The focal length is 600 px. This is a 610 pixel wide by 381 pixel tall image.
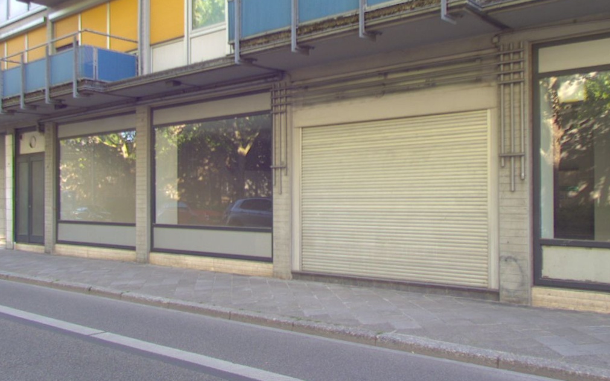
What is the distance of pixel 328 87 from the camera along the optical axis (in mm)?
9930

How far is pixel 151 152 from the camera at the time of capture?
1291 cm

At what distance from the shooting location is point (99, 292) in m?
9.93

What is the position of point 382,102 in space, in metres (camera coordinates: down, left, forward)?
(-1.31, -1.19, 9.41)

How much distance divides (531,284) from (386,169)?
104 inches

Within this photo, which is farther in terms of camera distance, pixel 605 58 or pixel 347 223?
pixel 347 223

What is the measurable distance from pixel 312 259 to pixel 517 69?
14.3 ft

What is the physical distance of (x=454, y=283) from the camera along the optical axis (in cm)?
873

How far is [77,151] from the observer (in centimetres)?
1592

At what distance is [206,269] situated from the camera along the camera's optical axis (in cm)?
1179

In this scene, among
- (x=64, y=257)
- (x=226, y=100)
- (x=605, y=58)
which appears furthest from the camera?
(x=64, y=257)

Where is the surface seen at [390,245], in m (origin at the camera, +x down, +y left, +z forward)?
(0.81, -1.30, 9.37)

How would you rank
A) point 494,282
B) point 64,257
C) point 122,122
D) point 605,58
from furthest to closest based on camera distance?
point 64,257 > point 122,122 > point 494,282 > point 605,58

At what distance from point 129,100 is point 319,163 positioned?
5.36m

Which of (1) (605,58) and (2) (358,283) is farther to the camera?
(2) (358,283)

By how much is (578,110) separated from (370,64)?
5.50 metres

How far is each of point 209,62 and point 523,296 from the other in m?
7.23

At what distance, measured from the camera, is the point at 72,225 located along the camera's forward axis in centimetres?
1475

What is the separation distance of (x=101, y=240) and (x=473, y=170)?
29.9 feet

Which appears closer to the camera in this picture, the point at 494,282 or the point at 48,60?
the point at 494,282

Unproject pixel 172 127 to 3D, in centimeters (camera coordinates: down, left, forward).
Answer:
(-134, 290, 1298)

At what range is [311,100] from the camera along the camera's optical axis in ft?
33.6

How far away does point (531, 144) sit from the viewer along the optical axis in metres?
8.03
